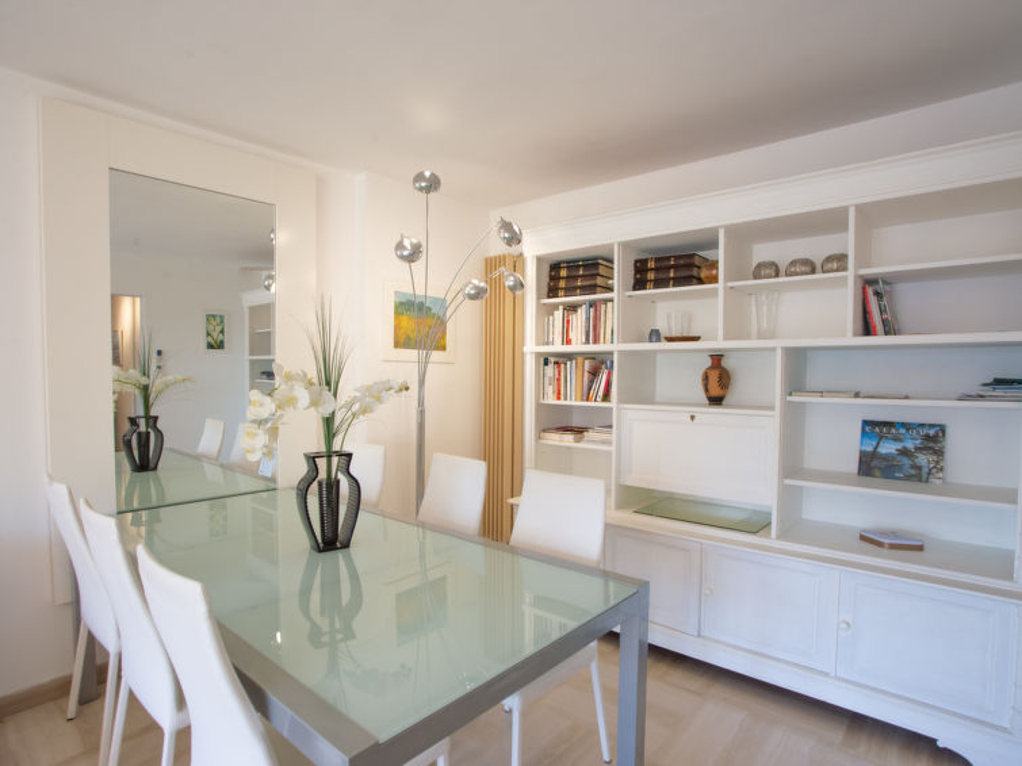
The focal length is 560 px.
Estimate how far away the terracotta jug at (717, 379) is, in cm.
279.1
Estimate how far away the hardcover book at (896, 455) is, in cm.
242.6
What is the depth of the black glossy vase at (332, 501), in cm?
185.9
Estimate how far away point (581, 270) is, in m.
3.221
